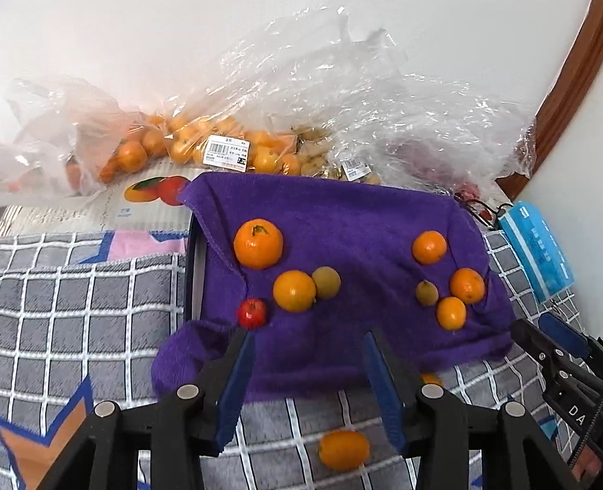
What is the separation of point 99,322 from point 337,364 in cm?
20.1

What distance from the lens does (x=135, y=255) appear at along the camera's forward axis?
9.44 inches

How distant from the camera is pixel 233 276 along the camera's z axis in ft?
0.797

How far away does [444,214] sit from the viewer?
13.68 inches

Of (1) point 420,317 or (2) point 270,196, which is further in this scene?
(2) point 270,196

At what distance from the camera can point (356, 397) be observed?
207mm

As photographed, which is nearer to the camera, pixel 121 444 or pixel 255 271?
pixel 121 444

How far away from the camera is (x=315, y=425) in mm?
188

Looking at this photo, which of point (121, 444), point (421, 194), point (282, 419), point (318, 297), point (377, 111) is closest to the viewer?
point (121, 444)

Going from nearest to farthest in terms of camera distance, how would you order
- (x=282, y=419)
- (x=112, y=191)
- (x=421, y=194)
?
(x=282, y=419)
(x=112, y=191)
(x=421, y=194)

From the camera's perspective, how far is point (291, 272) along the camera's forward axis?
23.5 centimetres

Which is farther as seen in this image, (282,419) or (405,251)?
(405,251)

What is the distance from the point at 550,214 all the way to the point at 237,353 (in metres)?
0.721

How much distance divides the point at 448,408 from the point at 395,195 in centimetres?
30.0

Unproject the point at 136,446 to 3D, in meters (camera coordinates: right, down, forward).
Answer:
(-0.049, 0.058, 0.060)

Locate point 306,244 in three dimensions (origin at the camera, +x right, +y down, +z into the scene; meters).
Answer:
(0.005, 0.000, 0.286)

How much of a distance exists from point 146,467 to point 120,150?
327 millimetres

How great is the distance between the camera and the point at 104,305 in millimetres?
202

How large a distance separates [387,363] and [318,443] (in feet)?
0.466

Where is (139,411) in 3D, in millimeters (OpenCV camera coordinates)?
(-49, 49, 66)

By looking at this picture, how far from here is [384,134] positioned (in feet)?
1.058

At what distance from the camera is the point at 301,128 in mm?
350

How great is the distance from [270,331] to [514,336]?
191mm
